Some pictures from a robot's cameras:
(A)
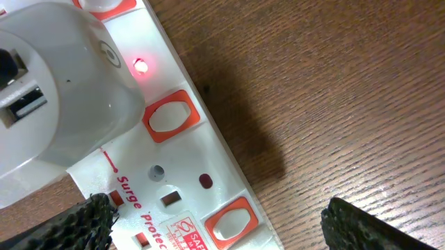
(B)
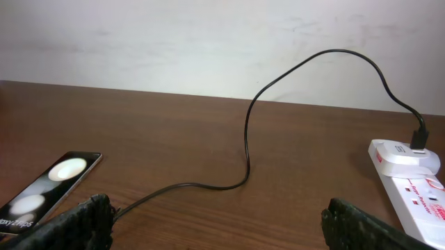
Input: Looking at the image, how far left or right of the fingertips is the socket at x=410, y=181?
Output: Right by 25.5cm
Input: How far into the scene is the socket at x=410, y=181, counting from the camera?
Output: 30.1cm
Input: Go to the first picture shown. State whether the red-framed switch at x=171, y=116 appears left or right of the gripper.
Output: Left
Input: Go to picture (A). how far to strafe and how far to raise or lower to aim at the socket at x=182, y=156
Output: Left by 1.6cm / up by 1.7cm
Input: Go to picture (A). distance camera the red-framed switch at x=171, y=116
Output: 9.6cm
